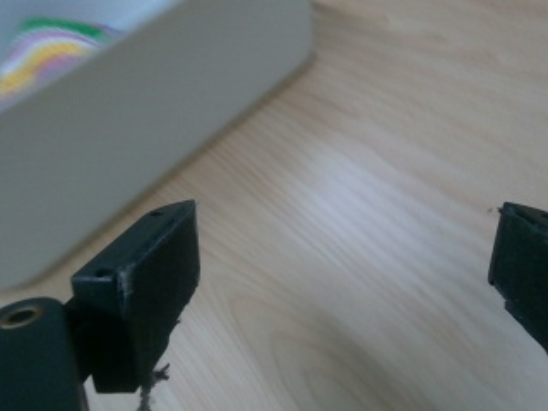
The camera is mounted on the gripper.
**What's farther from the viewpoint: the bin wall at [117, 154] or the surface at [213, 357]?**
the bin wall at [117, 154]

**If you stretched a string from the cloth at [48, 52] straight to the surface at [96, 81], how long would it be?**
12.2 centimetres

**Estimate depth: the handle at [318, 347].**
I don't see a handle.

